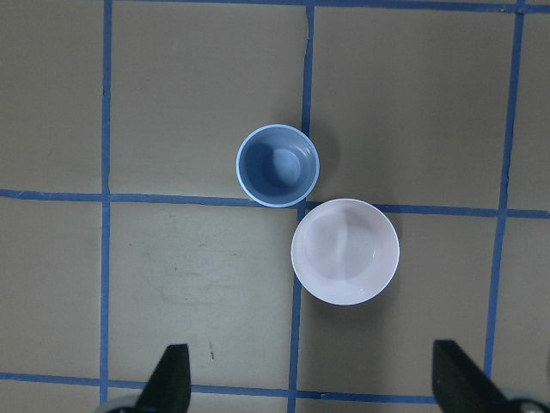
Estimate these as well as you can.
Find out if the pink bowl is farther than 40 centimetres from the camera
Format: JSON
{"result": true}

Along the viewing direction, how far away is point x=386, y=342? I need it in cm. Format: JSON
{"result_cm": 49.2}

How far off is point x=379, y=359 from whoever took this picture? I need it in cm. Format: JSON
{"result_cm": 49.4}

